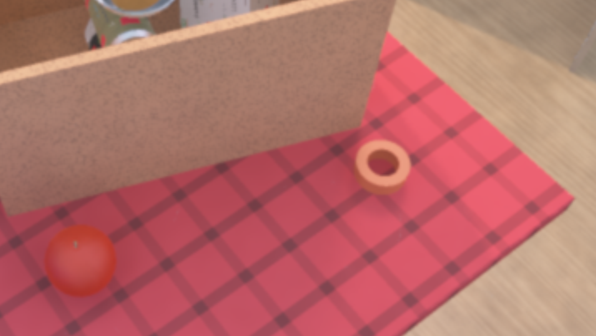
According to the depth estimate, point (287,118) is 87.6 centimetres from the camera.
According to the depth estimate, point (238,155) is 90.6 centimetres from the camera.
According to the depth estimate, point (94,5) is 84.6 centimetres from the camera.
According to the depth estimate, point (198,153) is 87.5 centimetres from the camera.
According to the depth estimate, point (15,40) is 95.6 centimetres from the camera.
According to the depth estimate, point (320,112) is 88.7 centimetres from the camera.
